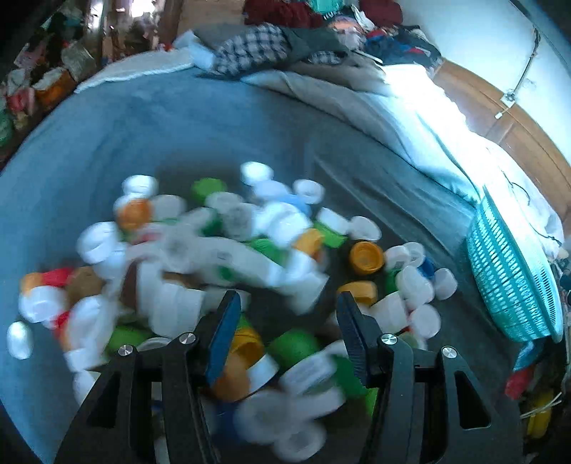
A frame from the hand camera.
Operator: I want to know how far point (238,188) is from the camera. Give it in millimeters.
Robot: Depth: 219 mm.
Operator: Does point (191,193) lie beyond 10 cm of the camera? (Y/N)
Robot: Y
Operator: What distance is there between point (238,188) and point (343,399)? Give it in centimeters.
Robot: 20.7 cm or so.
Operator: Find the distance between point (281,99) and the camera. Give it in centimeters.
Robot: It's about 43.8 cm away.
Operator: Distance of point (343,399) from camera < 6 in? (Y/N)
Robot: Y
